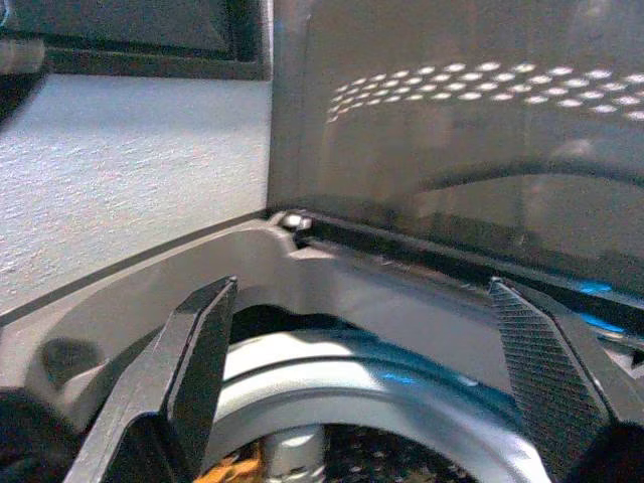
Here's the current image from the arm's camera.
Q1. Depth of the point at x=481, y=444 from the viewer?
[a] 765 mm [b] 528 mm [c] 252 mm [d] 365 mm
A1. [d]

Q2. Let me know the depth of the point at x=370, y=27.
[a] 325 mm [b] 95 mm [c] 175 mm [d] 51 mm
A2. [a]

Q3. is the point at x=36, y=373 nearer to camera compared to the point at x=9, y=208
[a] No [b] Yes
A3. [b]

